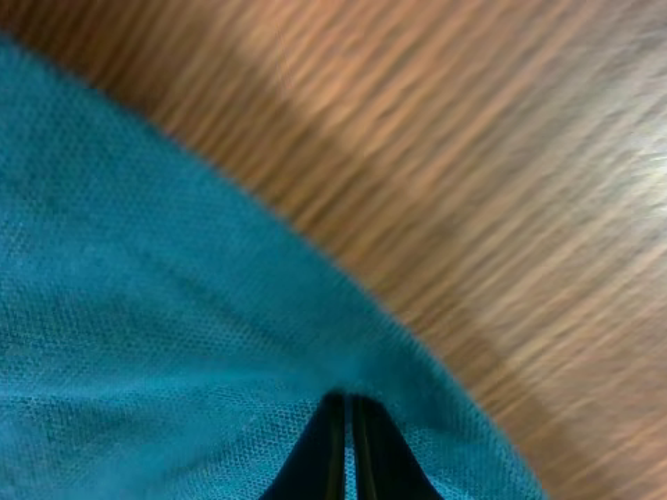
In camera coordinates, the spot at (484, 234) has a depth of 3.2 inches.
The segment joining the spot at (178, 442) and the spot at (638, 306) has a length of 4.1 inches.
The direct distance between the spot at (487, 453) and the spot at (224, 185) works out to 3.1 inches.
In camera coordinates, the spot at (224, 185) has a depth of 3.3 inches.
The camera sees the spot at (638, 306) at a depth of 3.3 inches.
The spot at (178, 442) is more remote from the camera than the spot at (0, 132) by 1.0 inches.
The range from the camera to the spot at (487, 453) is 3.8 inches.
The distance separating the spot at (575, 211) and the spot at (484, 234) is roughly 0.7 inches.
